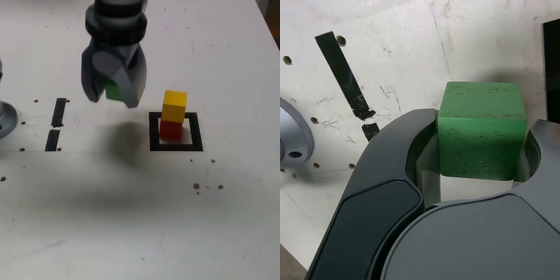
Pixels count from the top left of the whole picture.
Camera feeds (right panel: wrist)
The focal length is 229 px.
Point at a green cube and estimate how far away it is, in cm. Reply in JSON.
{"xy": [483, 132], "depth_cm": 9.8}
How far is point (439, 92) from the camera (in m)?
0.217
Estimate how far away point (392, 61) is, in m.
0.208
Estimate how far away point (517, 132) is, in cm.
9.5
